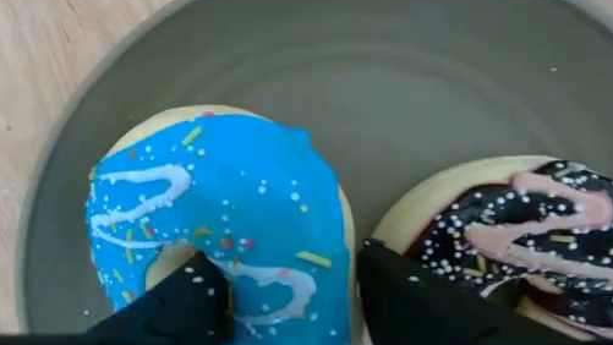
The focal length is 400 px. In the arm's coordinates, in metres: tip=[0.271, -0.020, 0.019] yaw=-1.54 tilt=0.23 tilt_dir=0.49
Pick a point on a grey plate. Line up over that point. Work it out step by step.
Grey plate: at (449, 49)
Spot straight below the gripper: (293, 254)
Offset right in the picture ≈ 0.047 m
Offset up in the picture ≈ 0.059 m
Picture right, in the arm's axes = (cos(yaw), sin(yaw)) = (cos(-1.54), sin(-1.54)) = (0.031, -1.000)
Picture up, in the arm's axes = (-sin(yaw), cos(yaw)) = (1.000, 0.031)
Move = offset right · picture right + offset up · picture up = 0.047 · (0.031, -1.000) + 0.059 · (1.000, 0.031) = (0.060, -0.045) m
Target = tip + move = (0.271, -0.020) + (0.060, -0.045) = (0.331, -0.065) m
Length of the move = √(0.060² + (-0.045)²) = 0.075 m
Lined up before the move (within 0.02 m)? 0.075 ≥ 0.02, so no
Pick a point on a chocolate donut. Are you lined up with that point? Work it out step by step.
Chocolate donut: at (524, 240)
Spot straight below the gripper: (293, 254)
Offset right in the picture ≈ 0.054 m
Offset up in the picture ≈ 0.008 m
Picture right, in the arm's axes = (cos(yaw), sin(yaw)) = (cos(-1.54), sin(-1.54)) = (0.031, -1.000)
Picture up, in the arm's axes = (-sin(yaw), cos(yaw)) = (1.000, 0.031)
Move = offset right · picture right + offset up · picture up = 0.054 · (0.031, -1.000) + 0.008 · (1.000, 0.031) = (0.010, -0.054) m
Target = tip + move = (0.271, -0.020) + (0.010, -0.054) = (0.281, -0.074) m
Length of the move = √(0.010² + (-0.054)²) = 0.055 m
Lined up (within 0.02 m)? 0.055 ≥ 0.02, so no
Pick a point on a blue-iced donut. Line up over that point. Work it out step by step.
Blue-iced donut: at (228, 252)
Spot straight below the gripper: (293, 254)
Offset right in the picture ≈ -0.014 m
Offset up in the picture ≈ 0.006 m
Picture right, in the arm's axes = (cos(yaw), sin(yaw)) = (cos(-1.54), sin(-1.54)) = (0.031, -1.000)
Picture up, in the arm's axes = (-sin(yaw), cos(yaw)) = (1.000, 0.031)
Move = offset right · picture right + offset up · picture up = -0.014 · (0.031, -1.000) + 0.006 · (1.000, 0.031) = (0.006, 0.014) m
Target = tip + move = (0.271, -0.020) + (0.006, 0.014) = (0.277, -0.006) m
Length of the move = √(0.006² + 0.014²) = 0.015 m
Lined up before the move (within 0.02 m)? 0.015 < 0.02, so yes
